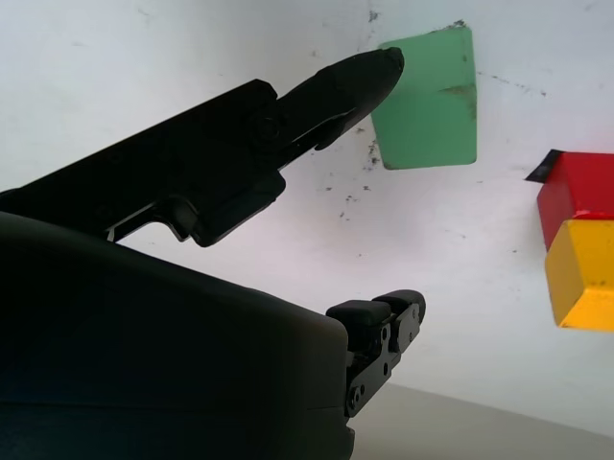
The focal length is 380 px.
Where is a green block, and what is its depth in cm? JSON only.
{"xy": [430, 98], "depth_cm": 16.9}
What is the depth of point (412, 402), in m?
0.72
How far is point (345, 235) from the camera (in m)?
0.35
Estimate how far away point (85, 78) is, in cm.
25.9
